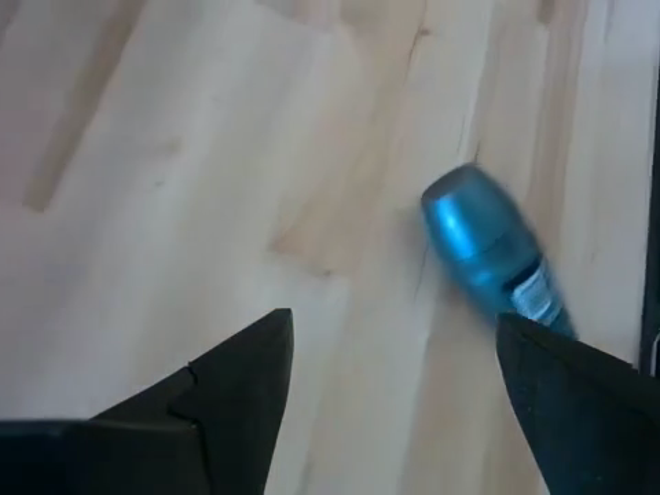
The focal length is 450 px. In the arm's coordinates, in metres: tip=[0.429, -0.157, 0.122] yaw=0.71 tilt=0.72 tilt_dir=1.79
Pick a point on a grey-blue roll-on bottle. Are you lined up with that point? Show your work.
Grey-blue roll-on bottle: at (484, 242)
Spot straight below the gripper: (292, 351)
Gap right in the picture: about 0.074 m
Gap up in the picture: about 0.047 m
Picture right, in the arm's axes = (cos(yaw), sin(yaw)) = (cos(0.71), sin(0.71)) = (0.758, 0.652)
Picture up, in the arm's axes = (-sin(yaw), cos(yaw)) = (-0.652, 0.758)
Move = gap right * picture right + gap up * picture up = 0.074 * (0.758, 0.652) + 0.047 * (-0.652, 0.758) = (0.025, 0.084) m
Target = tip + move = (0.429, -0.157) + (0.025, 0.084) = (0.454, -0.073) m
Length of the move = sqrt(0.025^2 + 0.084^2) = 0.088 m
Lined up (within 0.02 m)? 0.088 >= 0.02, so no
